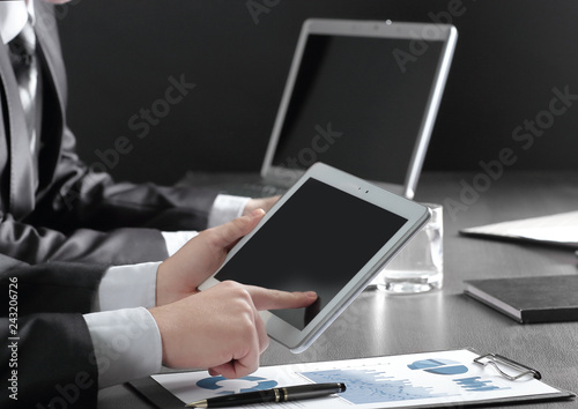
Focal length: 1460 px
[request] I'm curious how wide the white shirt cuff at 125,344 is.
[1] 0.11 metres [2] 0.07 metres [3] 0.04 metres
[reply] 2
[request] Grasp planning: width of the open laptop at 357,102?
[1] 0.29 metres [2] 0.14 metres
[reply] 1
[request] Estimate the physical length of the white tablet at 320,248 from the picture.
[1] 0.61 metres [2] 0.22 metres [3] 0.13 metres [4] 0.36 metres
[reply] 2
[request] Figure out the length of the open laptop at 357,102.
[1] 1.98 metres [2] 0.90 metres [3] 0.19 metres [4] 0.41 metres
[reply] 4
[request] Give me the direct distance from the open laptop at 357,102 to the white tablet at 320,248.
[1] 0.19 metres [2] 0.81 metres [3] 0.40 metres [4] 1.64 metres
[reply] 2
